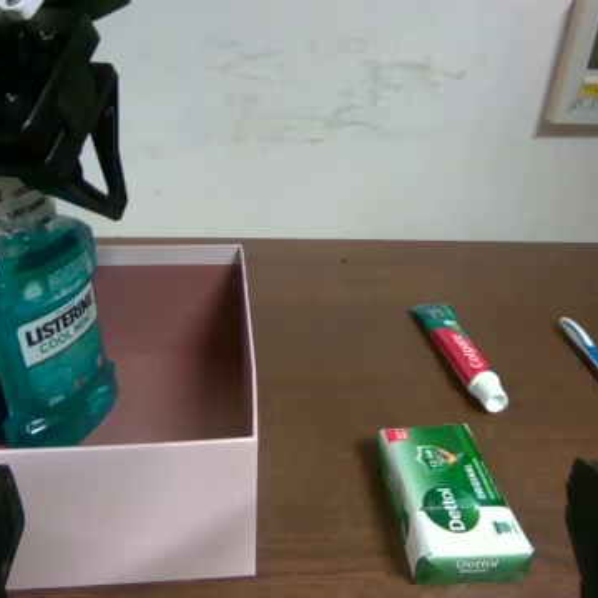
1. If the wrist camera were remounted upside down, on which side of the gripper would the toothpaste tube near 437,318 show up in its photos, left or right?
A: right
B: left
B
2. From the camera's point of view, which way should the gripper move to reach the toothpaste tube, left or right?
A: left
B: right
B
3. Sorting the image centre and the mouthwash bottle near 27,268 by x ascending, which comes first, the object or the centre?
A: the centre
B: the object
B
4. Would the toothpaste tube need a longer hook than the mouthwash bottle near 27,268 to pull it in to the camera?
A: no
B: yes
B
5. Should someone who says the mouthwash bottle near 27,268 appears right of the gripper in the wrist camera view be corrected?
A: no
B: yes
B
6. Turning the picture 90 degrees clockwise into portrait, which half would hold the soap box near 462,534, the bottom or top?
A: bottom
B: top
A
